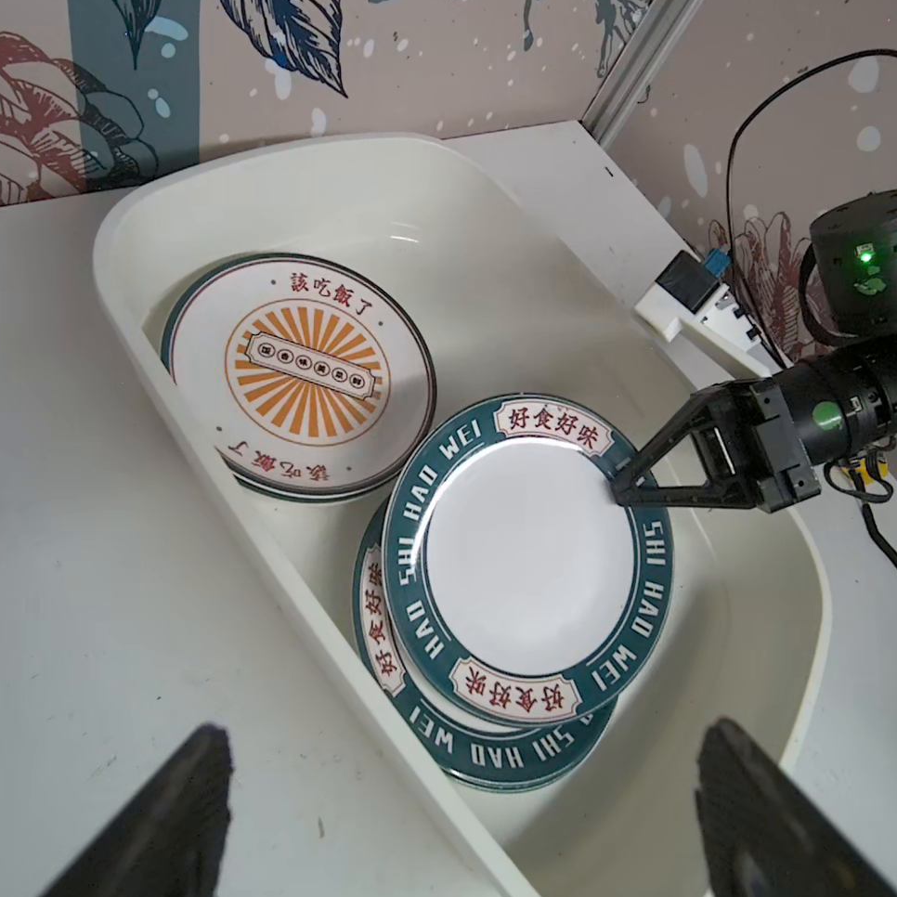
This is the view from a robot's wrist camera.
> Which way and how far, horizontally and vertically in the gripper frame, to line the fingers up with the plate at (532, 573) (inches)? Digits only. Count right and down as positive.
(+1.7, +6.9)
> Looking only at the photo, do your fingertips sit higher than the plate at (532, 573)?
No
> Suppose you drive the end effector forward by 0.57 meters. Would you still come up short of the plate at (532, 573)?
No
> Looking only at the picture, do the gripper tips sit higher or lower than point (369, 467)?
Lower
